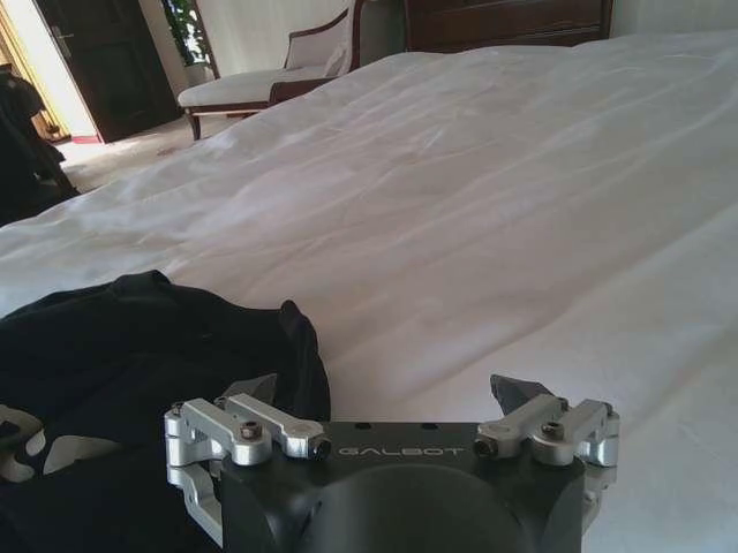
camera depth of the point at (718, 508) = 0.19 meters
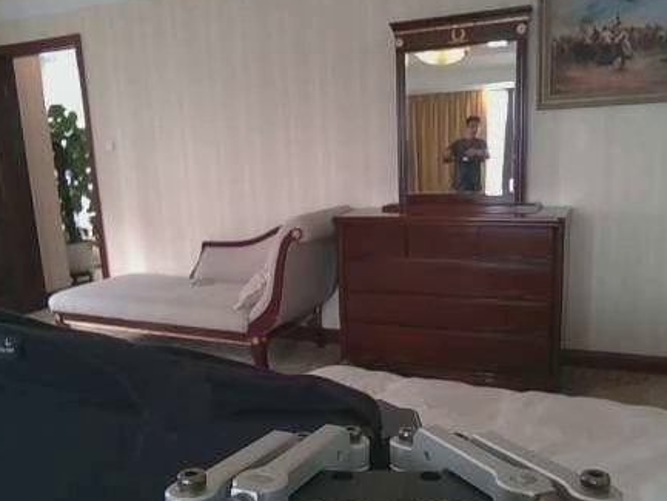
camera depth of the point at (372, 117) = 3.55 meters
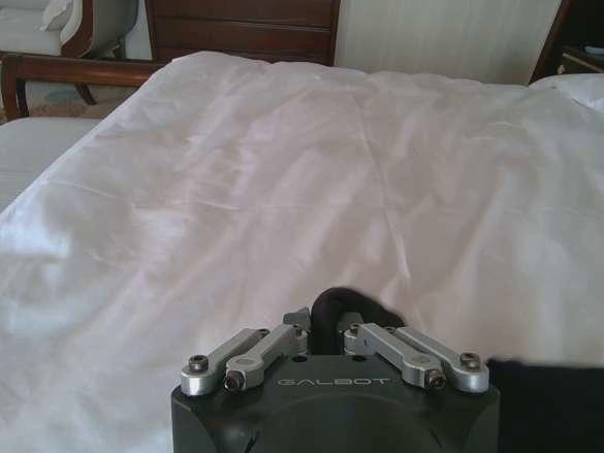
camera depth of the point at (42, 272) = 0.40 meters
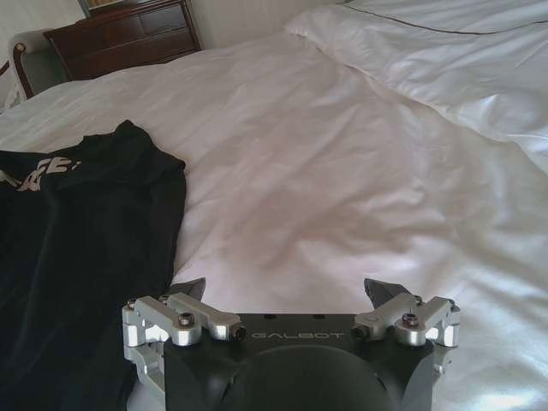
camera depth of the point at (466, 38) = 0.56 meters
